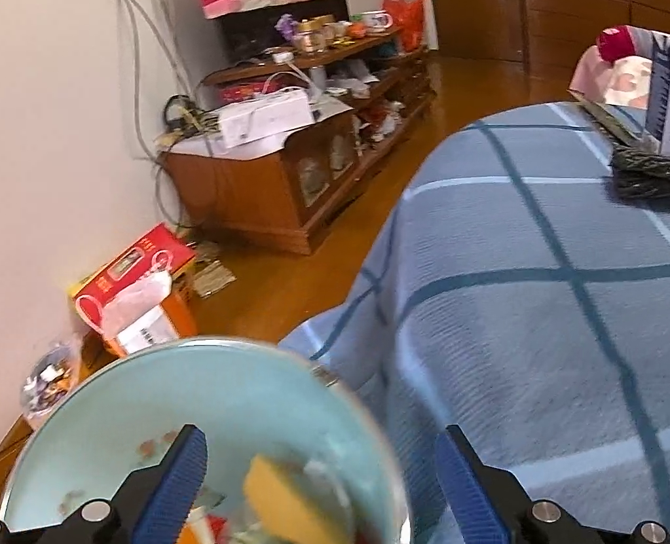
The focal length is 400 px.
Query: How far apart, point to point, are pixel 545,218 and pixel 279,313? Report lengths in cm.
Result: 93.5 centimetres
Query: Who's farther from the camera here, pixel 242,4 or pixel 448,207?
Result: pixel 242,4
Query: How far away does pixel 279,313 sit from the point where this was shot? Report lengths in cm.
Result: 111.1 centimetres
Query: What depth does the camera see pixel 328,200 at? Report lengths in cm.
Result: 131.2 centimetres
